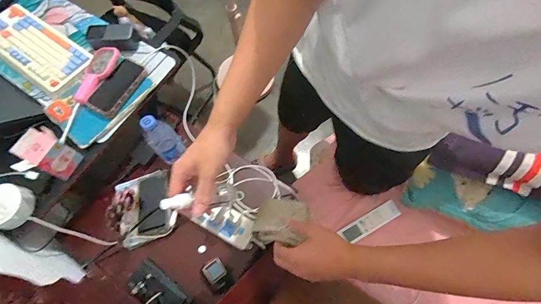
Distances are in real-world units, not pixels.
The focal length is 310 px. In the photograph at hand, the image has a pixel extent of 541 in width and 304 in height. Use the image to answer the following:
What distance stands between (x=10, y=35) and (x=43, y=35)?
91 mm

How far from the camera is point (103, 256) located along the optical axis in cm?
76.1

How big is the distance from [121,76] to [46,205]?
353 millimetres

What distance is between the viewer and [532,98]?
0.25 meters

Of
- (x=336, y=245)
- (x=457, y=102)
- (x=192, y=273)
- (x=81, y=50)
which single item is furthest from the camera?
(x=81, y=50)

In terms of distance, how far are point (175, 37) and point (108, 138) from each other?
0.56 m

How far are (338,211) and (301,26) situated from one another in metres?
0.59

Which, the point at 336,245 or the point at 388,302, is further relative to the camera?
the point at 388,302

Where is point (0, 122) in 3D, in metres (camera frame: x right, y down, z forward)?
(-0.609, -0.066, 0.703)

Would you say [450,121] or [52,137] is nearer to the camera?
[450,121]

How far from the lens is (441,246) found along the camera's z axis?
39.6 cm

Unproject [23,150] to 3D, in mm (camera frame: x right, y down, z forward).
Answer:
(-494, -4, 625)

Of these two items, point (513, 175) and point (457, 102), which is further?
point (513, 175)

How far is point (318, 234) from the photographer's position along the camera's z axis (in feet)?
1.63

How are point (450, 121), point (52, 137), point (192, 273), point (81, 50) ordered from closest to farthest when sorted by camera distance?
point (450, 121), point (52, 137), point (192, 273), point (81, 50)

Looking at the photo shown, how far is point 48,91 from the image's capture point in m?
0.83

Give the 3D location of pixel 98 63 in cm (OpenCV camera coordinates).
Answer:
(-44.4, -22.8, 80.6)

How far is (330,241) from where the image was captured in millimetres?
486

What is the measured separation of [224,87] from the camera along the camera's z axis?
447mm

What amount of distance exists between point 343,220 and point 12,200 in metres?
0.80

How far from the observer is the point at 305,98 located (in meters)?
0.85

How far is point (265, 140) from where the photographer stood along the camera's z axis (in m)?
1.43

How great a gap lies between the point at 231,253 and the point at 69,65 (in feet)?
2.10
